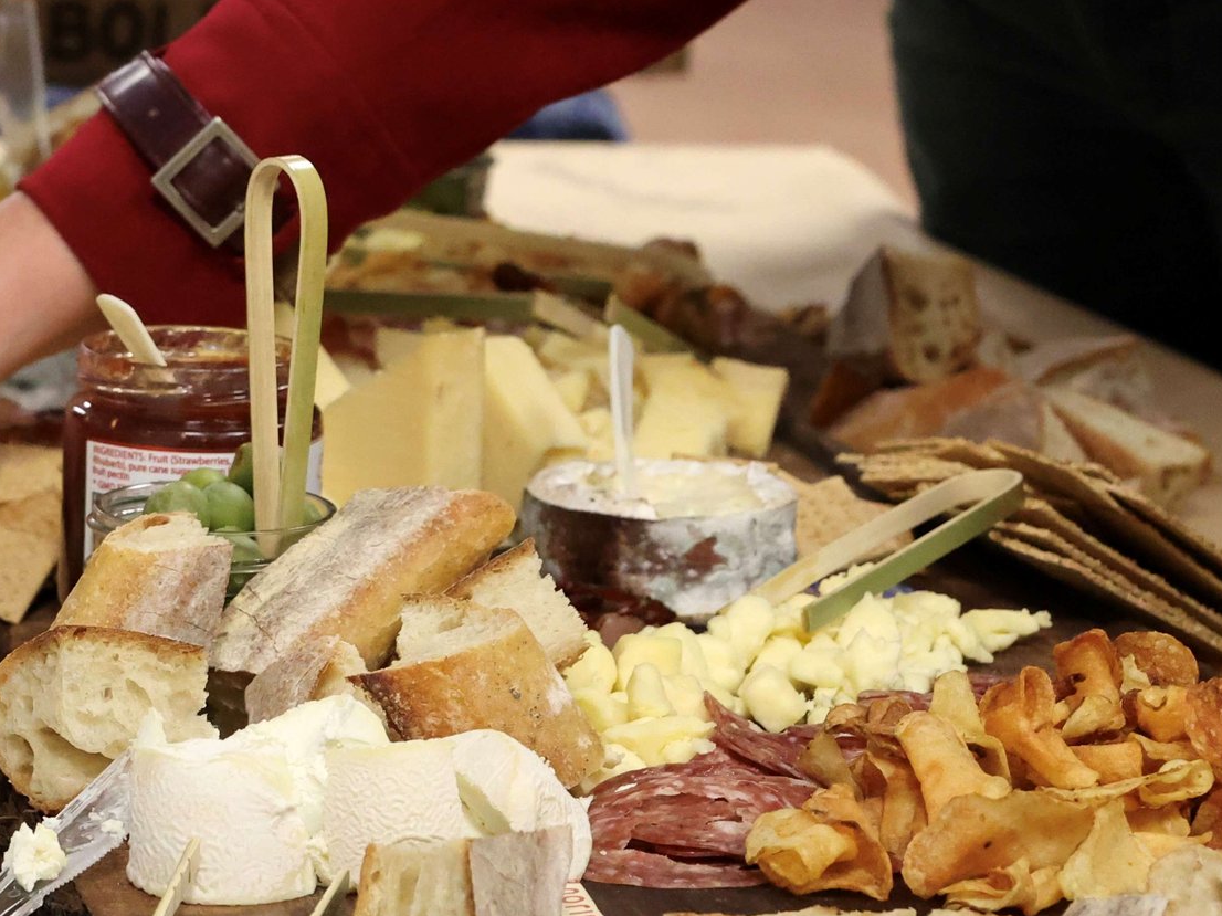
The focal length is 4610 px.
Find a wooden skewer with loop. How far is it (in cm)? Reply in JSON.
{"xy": [302, 333], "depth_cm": 157.0}
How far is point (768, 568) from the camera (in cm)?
167.9
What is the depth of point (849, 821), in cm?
145.1
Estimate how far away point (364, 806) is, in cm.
141.2
